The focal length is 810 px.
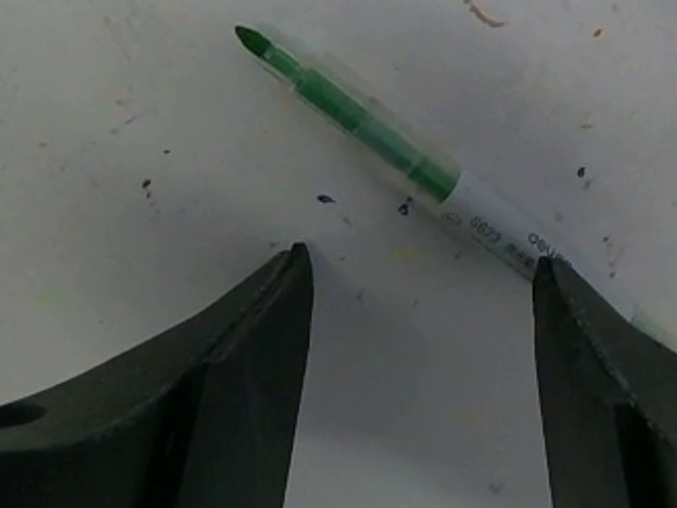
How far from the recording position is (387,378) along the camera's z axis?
16.9cm

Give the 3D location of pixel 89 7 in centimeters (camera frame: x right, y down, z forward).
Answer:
(-4.0, -4.0, 13.3)

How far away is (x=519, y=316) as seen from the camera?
0.165m

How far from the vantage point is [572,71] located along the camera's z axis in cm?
14.1

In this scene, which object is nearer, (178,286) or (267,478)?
(267,478)

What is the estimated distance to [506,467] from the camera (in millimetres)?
183

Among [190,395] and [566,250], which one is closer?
[190,395]

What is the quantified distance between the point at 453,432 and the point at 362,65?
8.3 centimetres

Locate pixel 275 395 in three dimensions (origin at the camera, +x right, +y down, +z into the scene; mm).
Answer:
(-9, 20, 123)

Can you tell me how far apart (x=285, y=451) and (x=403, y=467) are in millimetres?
53

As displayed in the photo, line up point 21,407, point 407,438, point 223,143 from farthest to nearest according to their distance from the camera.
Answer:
point 407,438 > point 223,143 > point 21,407

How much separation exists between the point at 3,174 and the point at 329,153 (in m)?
0.055

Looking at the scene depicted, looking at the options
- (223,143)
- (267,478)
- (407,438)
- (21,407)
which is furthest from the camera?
(407,438)

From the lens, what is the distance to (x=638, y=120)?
14.6 centimetres

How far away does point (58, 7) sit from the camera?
0.132 m

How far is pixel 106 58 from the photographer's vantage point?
13.7cm

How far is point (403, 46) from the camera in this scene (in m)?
0.138

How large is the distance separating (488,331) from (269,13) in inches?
3.03

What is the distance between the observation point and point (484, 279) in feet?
0.525

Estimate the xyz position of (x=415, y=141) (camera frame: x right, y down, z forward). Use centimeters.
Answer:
(1.4, -2.0, 14.6)

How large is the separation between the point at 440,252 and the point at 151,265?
0.054m

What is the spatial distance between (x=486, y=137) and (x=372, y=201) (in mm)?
24
